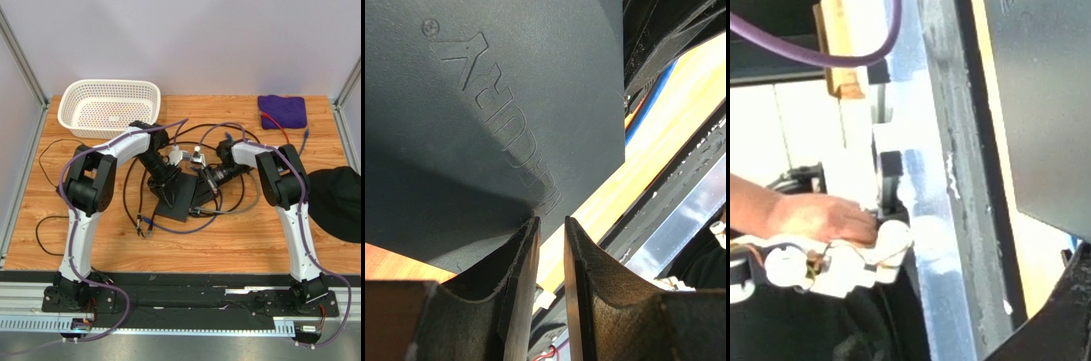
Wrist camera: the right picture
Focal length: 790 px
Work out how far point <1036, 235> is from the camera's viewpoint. 29.8 centimeters
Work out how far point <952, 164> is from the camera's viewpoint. 46.4 centimeters
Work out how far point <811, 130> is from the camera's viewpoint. 470.2 centimeters
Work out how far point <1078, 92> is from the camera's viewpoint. 11.4 centimeters
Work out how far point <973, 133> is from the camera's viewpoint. 40.6 centimeters
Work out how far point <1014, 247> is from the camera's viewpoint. 37.7 centimeters
